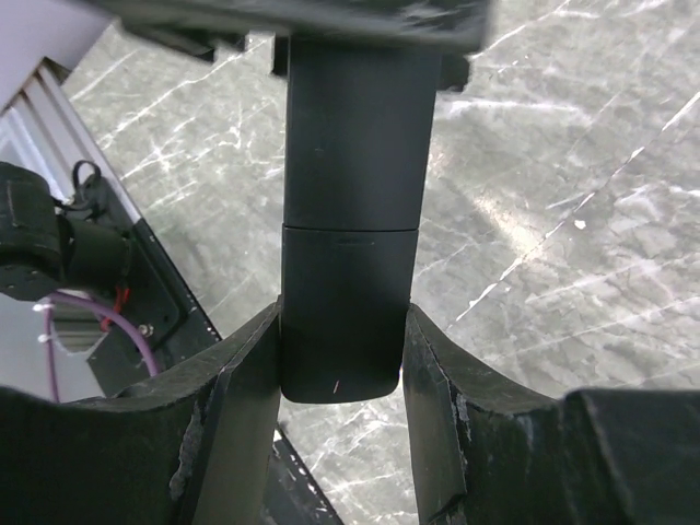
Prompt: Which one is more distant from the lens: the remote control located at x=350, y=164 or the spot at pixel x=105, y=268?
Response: The spot at pixel x=105, y=268.

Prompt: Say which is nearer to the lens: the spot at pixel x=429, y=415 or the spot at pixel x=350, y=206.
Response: The spot at pixel x=429, y=415.

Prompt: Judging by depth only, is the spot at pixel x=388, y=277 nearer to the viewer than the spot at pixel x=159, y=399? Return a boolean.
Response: False

